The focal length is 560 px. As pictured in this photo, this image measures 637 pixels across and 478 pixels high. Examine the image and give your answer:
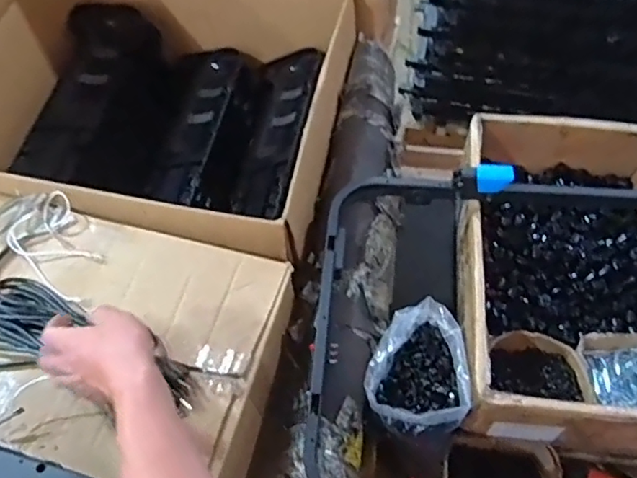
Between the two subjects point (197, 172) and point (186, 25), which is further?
point (186, 25)

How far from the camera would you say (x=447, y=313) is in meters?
0.786

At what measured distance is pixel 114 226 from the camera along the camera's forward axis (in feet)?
2.635

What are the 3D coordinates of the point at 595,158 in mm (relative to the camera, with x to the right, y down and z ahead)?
(510, -147, 1013)

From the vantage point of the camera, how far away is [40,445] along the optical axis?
25.44 inches

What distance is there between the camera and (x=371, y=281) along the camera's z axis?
806 mm

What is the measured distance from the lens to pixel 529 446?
0.808 m

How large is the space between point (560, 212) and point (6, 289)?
0.881 metres

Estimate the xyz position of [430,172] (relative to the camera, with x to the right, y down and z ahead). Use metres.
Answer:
(0.239, -0.139, 1.188)

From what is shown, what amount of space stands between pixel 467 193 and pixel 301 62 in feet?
1.578

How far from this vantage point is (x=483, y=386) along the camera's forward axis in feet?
2.338

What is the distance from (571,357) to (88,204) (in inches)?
29.09

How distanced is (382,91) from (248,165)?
0.907 ft

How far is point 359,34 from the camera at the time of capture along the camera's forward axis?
109.2 cm

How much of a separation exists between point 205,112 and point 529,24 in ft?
3.417

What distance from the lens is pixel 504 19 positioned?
1654 millimetres

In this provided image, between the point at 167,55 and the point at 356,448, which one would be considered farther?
the point at 167,55

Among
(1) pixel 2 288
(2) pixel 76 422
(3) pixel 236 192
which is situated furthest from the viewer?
(3) pixel 236 192

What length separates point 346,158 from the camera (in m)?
0.920

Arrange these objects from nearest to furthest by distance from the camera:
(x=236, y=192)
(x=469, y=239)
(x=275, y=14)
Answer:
1. (x=469, y=239)
2. (x=236, y=192)
3. (x=275, y=14)

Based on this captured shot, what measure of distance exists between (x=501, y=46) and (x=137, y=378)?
1633 mm

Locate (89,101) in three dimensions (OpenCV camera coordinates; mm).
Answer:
(-395, -237, 1021)
